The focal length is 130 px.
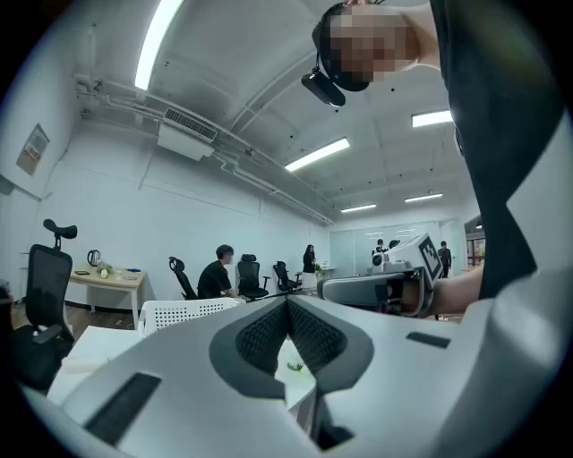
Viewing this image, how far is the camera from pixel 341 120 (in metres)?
2.16

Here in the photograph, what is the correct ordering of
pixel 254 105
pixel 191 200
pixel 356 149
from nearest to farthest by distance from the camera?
pixel 254 105 → pixel 191 200 → pixel 356 149

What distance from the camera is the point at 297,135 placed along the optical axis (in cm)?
263.6

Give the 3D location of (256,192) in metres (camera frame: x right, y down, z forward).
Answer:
(-0.811, -0.980, 3.582)

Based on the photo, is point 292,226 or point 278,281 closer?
point 278,281

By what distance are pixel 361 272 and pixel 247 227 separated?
4562 mm

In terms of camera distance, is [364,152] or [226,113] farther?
[364,152]

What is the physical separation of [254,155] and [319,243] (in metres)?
4.14

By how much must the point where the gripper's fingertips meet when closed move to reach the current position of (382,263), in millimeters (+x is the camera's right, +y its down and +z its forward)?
(145, 2, 74)

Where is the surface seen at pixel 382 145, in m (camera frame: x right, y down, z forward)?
(2.386, -2.060, 2.604)

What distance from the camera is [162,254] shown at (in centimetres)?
186.2

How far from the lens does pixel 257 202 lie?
3.57 metres

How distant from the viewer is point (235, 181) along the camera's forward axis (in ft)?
10.24

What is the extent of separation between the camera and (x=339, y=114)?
202.3cm

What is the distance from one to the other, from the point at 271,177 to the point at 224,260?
2.62m

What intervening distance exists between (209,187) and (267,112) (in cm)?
192.7

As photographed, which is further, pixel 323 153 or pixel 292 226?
pixel 292 226

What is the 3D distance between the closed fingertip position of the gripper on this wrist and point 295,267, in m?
4.45

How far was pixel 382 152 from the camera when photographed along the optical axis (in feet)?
9.28

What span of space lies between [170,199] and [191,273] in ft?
4.79

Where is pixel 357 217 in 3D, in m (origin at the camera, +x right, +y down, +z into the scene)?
(3.110, -0.463, 5.461)

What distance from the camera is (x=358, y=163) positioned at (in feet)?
11.09

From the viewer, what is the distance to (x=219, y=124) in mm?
2033

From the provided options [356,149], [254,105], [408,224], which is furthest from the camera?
[408,224]

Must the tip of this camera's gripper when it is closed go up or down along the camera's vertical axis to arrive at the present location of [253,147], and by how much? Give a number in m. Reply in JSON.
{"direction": "up", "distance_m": 1.438}

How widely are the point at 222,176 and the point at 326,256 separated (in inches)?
200.02

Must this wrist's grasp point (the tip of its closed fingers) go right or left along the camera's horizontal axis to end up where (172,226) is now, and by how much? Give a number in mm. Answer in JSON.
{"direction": "left", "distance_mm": 2081}
